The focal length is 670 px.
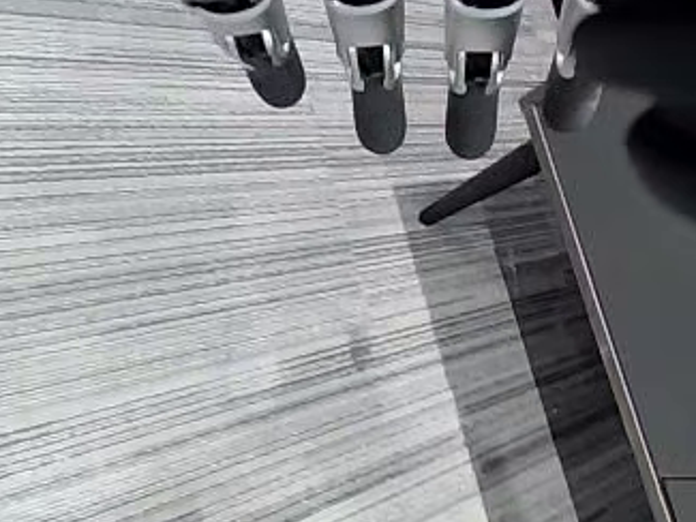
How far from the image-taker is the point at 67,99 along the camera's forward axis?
653mm

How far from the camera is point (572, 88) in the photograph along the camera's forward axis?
5.82 inches

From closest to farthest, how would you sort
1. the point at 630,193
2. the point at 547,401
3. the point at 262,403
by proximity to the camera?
the point at 630,193
the point at 262,403
the point at 547,401

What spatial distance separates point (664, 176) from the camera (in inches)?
2.71

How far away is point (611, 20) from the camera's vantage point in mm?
64

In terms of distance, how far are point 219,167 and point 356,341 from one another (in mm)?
234

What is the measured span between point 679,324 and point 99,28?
2.004 ft

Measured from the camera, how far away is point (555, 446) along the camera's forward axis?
0.839 meters

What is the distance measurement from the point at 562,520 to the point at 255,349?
1.463ft

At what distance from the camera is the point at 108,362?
2.015ft

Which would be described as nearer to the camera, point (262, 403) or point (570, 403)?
point (262, 403)

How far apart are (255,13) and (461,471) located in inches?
27.94

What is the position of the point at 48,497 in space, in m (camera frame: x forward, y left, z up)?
(0.572, 0.231, -0.184)

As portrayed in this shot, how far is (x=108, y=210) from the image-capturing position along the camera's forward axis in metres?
0.646

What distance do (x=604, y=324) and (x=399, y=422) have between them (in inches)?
10.04

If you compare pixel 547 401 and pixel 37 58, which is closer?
pixel 37 58

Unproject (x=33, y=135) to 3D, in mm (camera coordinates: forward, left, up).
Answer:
(632, 277, 114)

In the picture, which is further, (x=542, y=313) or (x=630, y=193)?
(x=542, y=313)

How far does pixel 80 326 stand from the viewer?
612 millimetres

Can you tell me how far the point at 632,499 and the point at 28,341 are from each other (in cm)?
76.1

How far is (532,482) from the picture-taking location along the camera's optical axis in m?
0.805

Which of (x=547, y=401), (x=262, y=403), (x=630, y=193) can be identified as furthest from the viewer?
(x=547, y=401)

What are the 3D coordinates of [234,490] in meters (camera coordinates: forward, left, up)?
(0.636, 0.099, -0.207)
